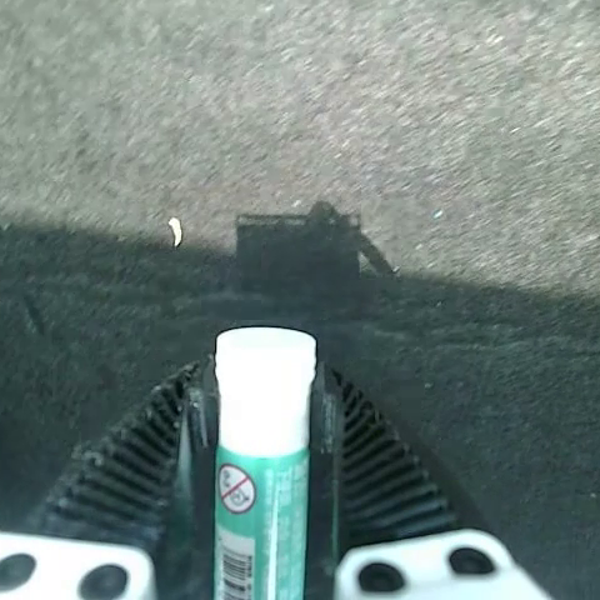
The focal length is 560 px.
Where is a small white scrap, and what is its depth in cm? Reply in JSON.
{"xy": [174, 221], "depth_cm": 17.5}
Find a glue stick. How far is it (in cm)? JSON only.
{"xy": [265, 365], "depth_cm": 11.6}
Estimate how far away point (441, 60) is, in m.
0.155
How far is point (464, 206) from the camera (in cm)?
17.1
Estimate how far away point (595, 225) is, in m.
0.172
